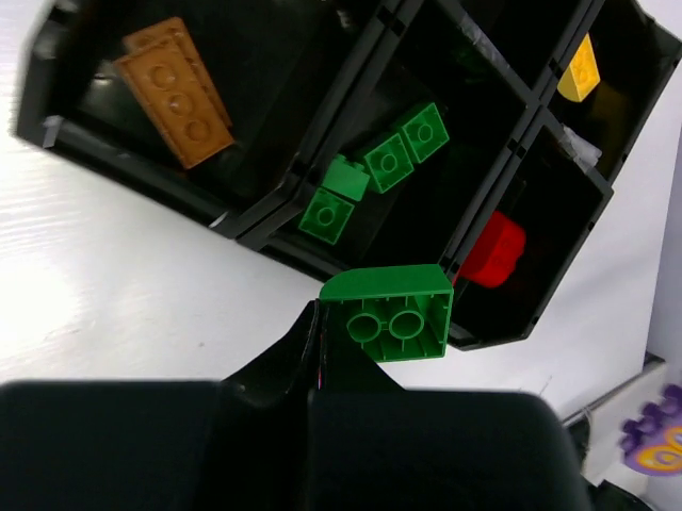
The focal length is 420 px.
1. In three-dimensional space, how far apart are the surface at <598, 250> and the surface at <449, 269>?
Roughly 32.0 cm.
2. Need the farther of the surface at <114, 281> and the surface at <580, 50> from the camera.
The surface at <580, 50> is the more distant one.
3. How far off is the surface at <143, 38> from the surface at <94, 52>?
2.8 cm
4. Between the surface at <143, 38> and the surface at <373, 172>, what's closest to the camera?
It looks like the surface at <143, 38> is nearer.
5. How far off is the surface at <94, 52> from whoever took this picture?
22.0 cm from the camera.
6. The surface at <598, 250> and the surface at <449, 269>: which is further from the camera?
The surface at <598, 250>.
